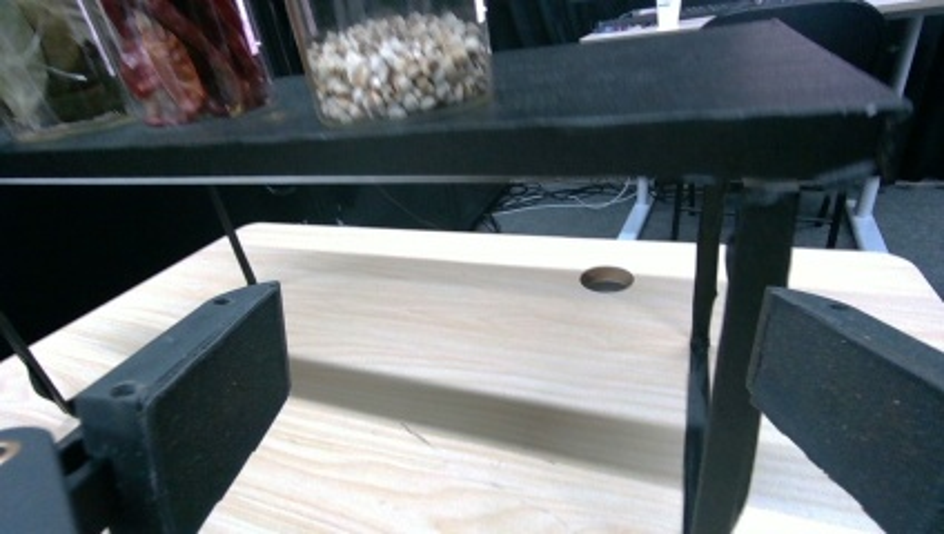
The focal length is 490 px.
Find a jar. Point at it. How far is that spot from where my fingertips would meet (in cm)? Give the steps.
Where the fingertips would meet: pixel (509, 294), depth ~ 11.2 cm
Jar: pixel (395, 54), depth ~ 14.4 cm
Forward = object depth - fingertip depth = 14.4 - 11.2 = 3.2 cm
Right of the fingertips ~ -3.2 cm
Down from the fingertips ~ -7.0 cm
Total distance = sqrt(forward**2 + right**2 + down**2) = sqrt(3.2**2 + (-3.2)**2 + (-7.0)**2) = 8.3 cm
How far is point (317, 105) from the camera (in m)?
0.162
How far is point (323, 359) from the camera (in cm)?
41.1
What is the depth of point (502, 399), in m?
0.343
